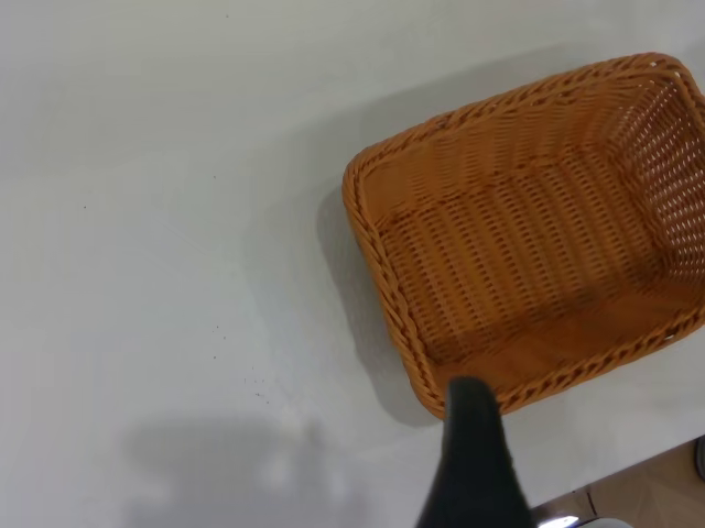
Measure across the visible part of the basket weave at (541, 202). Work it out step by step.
Physical size: about 21.3 cm
Endpoints: (503, 94), (602, 371)
Apparent size = sqrt((602 - 503)^2 + (371 - 94)^2) = 294 px
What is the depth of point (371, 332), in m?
0.53
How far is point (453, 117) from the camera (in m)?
0.49
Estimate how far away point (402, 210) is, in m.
0.54
